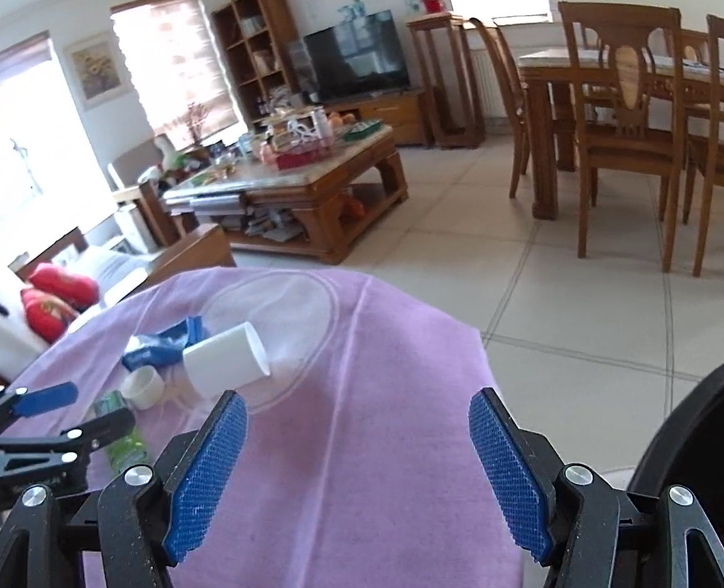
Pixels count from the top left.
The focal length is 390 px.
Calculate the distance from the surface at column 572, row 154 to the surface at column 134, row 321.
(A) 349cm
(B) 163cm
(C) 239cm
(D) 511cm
C
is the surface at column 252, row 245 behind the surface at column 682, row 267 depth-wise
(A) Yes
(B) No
A
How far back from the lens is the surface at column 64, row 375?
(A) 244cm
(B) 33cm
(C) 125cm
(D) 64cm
B
